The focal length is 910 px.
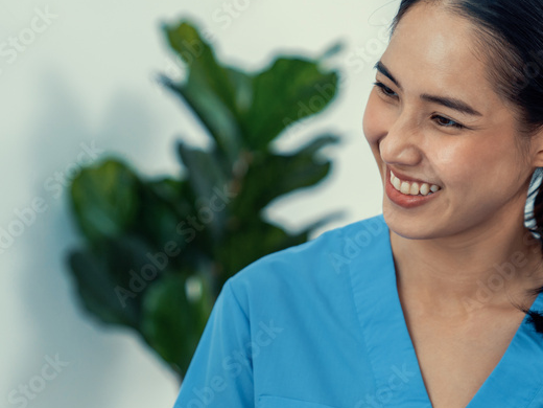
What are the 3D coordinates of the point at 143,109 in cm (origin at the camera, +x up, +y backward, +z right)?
(27, -259, -36)

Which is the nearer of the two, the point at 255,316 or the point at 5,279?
the point at 255,316

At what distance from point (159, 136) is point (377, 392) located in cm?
166

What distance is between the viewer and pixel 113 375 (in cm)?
254

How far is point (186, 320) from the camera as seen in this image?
7.33 feet

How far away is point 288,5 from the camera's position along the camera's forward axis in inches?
116

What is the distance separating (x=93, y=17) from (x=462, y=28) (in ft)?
5.32

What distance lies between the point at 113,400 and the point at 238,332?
5.03 ft

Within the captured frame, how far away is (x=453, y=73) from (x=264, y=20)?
193cm

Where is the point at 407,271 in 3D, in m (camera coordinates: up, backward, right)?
(-0.09, -1.19, 0.18)

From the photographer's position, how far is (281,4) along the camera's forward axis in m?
2.93

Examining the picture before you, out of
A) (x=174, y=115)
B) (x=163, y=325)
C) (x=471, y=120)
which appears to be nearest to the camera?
(x=471, y=120)

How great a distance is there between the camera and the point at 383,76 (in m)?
1.07

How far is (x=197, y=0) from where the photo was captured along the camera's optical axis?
2694 mm

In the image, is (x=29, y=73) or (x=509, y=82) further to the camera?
(x=29, y=73)

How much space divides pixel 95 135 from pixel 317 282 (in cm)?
144

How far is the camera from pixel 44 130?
2380 mm

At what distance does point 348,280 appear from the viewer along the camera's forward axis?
3.89ft

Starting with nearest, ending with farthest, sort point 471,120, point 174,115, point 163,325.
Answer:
1. point 471,120
2. point 163,325
3. point 174,115

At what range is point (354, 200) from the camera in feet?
10.5

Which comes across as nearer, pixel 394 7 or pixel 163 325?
pixel 163 325

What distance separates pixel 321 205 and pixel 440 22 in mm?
2042

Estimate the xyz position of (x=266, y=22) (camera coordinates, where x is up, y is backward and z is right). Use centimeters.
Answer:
(57, -290, -1)
